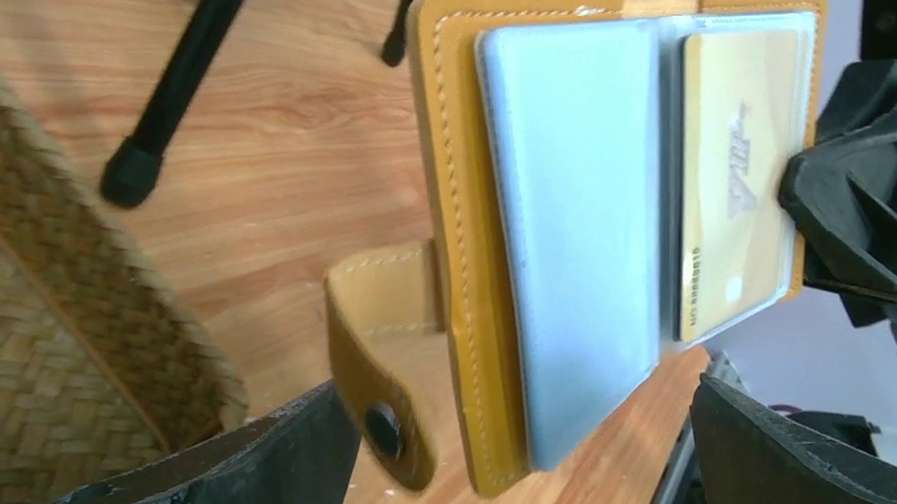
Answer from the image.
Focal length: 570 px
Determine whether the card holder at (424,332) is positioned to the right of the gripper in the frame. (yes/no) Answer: no
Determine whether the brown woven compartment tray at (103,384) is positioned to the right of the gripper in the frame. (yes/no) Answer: no
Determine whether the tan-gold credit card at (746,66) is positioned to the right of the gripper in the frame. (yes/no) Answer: yes
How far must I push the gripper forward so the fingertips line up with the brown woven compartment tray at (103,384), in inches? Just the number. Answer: 1.1
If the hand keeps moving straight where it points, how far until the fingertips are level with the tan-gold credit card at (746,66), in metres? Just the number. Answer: 0.072
